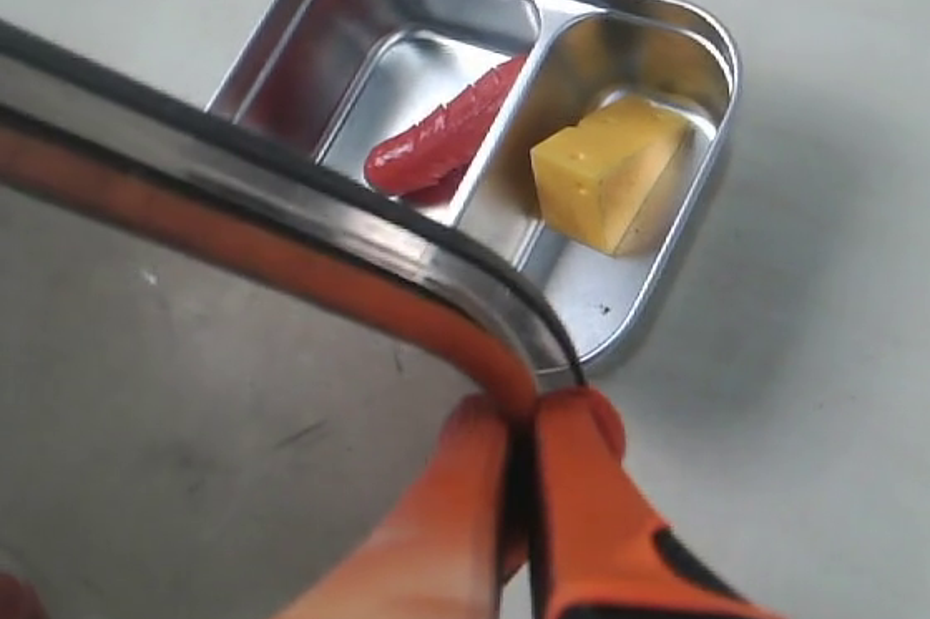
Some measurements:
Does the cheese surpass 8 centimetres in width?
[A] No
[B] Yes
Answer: [A]
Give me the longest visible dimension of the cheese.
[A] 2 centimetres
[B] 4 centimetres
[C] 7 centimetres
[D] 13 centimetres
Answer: [C]
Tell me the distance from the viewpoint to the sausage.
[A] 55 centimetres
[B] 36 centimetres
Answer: [B]
